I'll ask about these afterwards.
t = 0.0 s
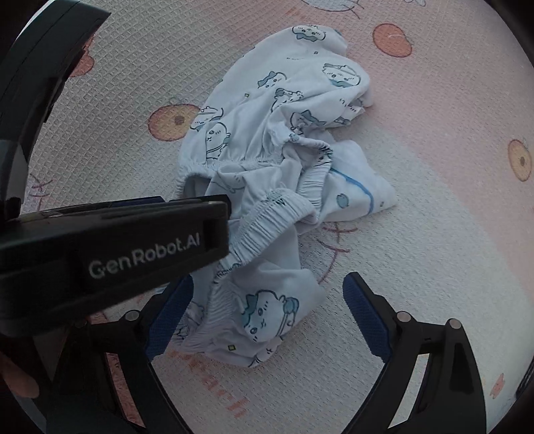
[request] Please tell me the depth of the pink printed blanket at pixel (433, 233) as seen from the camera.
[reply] 136 mm
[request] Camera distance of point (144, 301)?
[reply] 145 mm
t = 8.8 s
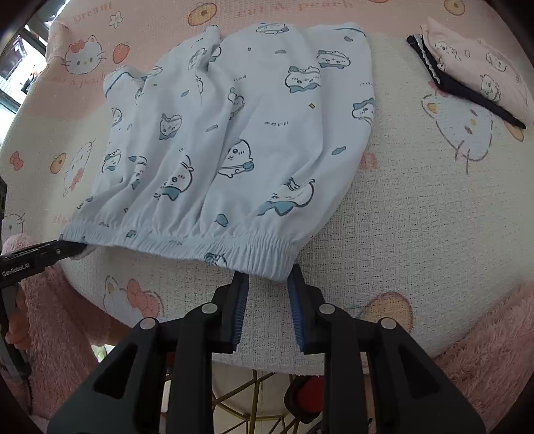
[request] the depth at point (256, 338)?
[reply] 130 mm
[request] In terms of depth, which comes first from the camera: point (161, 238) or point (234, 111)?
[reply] point (161, 238)
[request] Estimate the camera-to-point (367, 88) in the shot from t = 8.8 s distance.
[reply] 153 mm
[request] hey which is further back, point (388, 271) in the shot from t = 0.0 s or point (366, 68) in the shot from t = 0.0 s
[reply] point (366, 68) in the shot from t = 0.0 s
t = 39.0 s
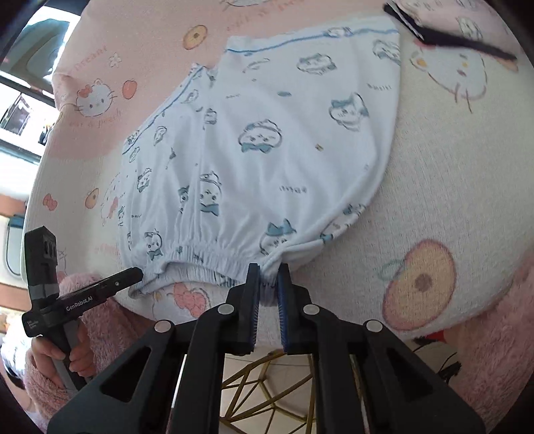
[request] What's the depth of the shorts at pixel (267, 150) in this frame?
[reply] 175 mm
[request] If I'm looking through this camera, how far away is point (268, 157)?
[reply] 173 mm
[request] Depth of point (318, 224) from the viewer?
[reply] 134 mm
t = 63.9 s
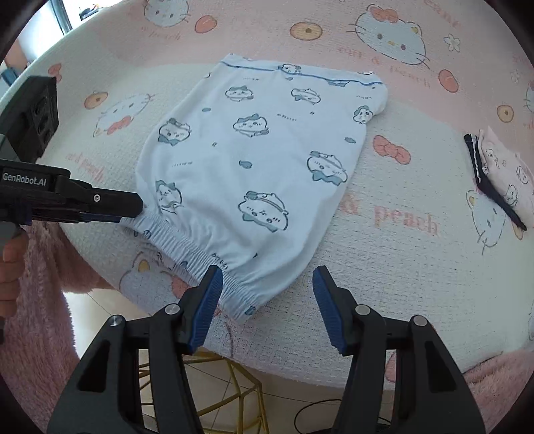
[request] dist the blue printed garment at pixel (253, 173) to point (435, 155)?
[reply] 242 mm
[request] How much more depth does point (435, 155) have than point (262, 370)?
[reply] 73 mm
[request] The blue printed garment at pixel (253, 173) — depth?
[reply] 183 mm
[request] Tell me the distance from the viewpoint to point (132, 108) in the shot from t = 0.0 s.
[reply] 168 mm
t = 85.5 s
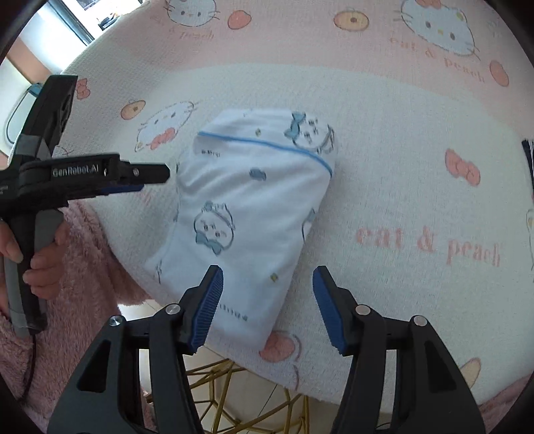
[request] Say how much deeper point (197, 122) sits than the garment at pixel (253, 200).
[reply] 120 mm
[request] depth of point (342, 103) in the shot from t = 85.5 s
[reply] 216 mm
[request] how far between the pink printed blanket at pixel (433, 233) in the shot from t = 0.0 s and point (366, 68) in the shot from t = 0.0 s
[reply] 234 mm
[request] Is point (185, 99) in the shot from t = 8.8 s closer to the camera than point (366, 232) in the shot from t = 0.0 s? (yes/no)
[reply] no
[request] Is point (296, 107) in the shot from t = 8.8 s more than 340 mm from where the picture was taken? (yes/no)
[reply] no
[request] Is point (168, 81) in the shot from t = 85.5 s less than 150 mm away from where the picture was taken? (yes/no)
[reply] no
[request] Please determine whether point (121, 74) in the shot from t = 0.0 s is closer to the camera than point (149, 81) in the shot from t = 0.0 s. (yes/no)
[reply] yes
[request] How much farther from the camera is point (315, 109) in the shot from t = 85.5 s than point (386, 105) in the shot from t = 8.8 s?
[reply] 79 mm
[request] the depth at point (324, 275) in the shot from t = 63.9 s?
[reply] 103 mm
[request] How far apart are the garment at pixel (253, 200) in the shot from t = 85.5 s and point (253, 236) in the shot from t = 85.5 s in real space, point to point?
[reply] 26 mm
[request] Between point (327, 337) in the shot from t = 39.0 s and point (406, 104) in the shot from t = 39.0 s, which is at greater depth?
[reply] point (406, 104) in the shot from t = 39.0 s
